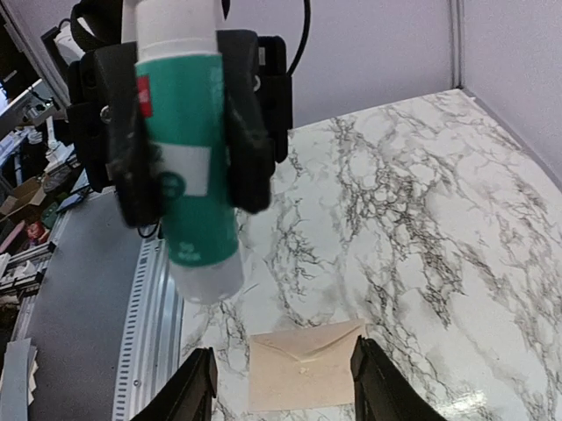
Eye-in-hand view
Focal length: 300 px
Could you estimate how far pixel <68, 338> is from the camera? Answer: 49 cm
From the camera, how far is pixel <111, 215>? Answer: 74 cm
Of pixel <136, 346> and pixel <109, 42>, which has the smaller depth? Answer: pixel <109, 42>
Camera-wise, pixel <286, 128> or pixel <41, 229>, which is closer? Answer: pixel <286, 128>
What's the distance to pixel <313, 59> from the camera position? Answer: 66 cm
